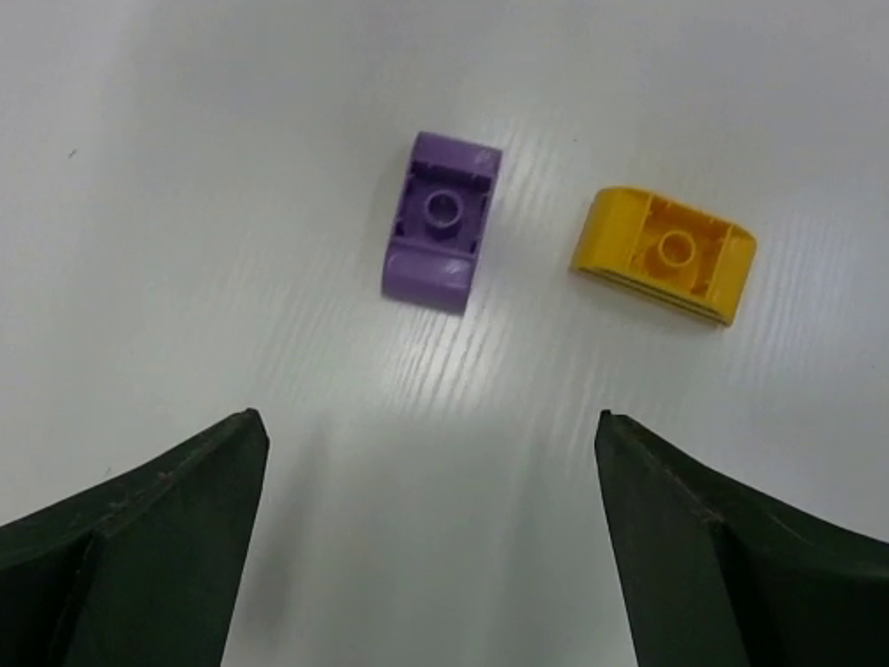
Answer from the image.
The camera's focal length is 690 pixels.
Would moving the yellow lego at (648, 242) rightward in the camera view bring it horizontally closer to the purple lego at (450, 175)? Answer: no
From the camera's view, the space between the purple lego at (450, 175) and the yellow lego at (648, 242) lies on which side of the yellow lego at (648, 242), left or right? Answer: left
